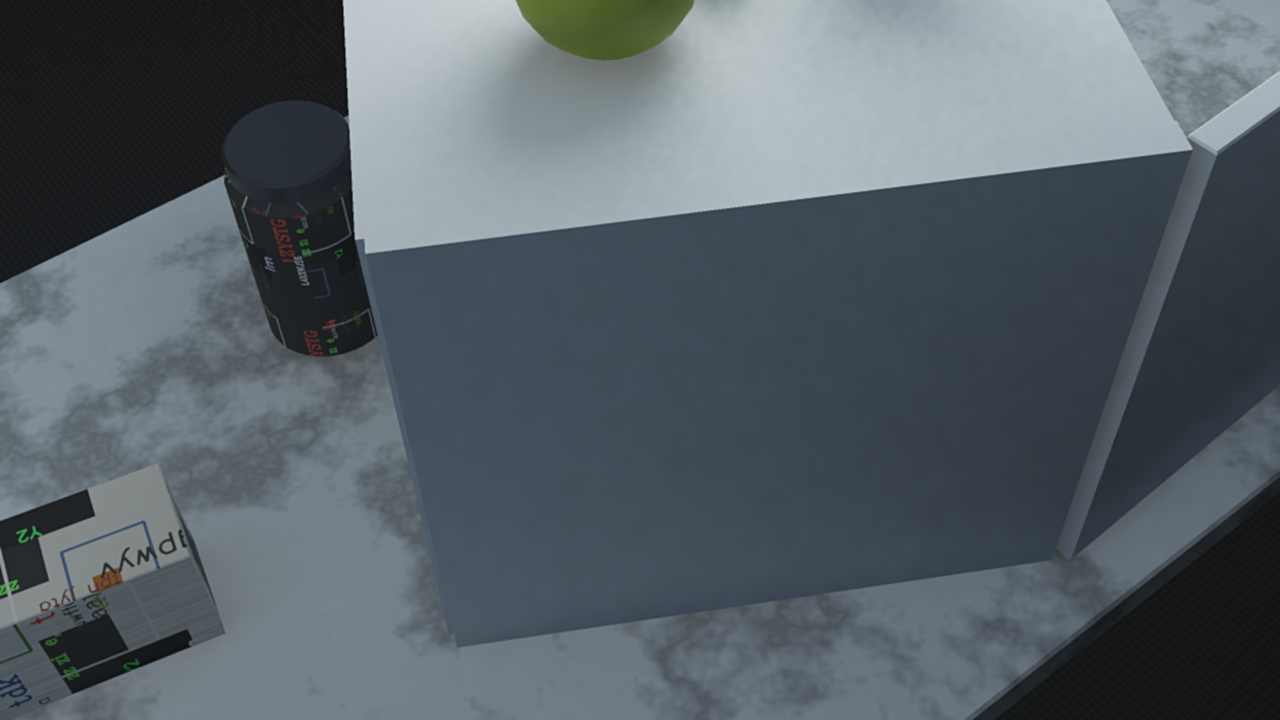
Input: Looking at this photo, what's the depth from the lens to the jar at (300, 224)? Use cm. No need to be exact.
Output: About 81 cm from the camera.
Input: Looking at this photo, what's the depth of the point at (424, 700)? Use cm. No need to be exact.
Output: About 76 cm from the camera.
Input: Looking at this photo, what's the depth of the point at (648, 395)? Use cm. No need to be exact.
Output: About 64 cm from the camera.
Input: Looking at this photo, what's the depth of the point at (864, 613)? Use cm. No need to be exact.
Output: About 79 cm from the camera.
